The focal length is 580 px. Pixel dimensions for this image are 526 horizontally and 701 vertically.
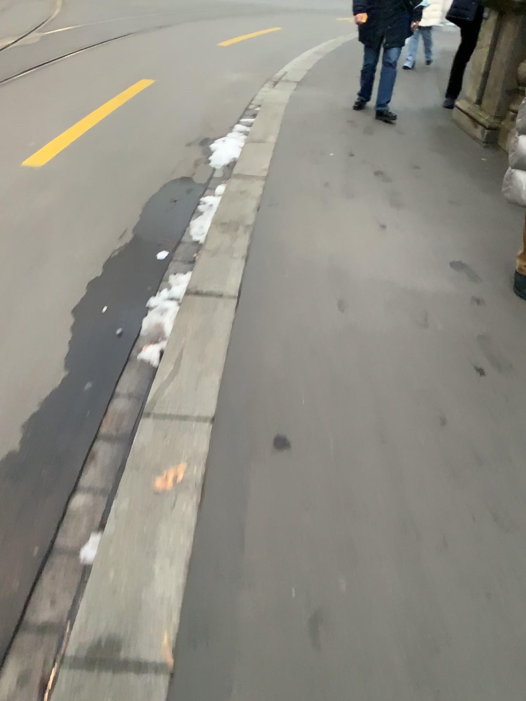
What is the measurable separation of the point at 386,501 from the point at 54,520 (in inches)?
37.6

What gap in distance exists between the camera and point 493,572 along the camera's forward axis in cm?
149

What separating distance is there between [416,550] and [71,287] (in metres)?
1.96

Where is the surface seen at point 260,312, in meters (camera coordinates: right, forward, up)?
(-0.01, 2.47, 0.13)

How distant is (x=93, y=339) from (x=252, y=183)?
181 centimetres

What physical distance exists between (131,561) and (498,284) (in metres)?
2.11

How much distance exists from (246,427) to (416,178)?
9.04 feet

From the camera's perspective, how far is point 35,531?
1633 mm

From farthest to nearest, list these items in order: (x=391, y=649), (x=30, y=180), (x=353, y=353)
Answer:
(x=30, y=180), (x=353, y=353), (x=391, y=649)

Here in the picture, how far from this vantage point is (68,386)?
2.15 meters

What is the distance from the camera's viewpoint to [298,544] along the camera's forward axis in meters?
1.53

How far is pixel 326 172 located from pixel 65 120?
246cm

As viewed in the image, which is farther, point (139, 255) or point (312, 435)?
point (139, 255)

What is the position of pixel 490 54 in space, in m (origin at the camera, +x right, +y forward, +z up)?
(1.77, 4.48, 2.23)

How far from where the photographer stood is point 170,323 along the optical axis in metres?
2.46

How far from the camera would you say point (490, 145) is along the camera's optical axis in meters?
4.63

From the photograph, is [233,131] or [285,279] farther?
[233,131]

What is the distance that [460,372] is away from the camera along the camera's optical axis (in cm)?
218

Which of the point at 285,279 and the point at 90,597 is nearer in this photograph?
the point at 90,597

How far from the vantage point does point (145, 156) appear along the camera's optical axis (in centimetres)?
439

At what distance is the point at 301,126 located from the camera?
16.1 ft

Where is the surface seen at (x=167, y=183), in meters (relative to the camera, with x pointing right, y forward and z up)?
(-0.65, 3.94, 1.09)

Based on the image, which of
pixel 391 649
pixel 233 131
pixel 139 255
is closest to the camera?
pixel 391 649
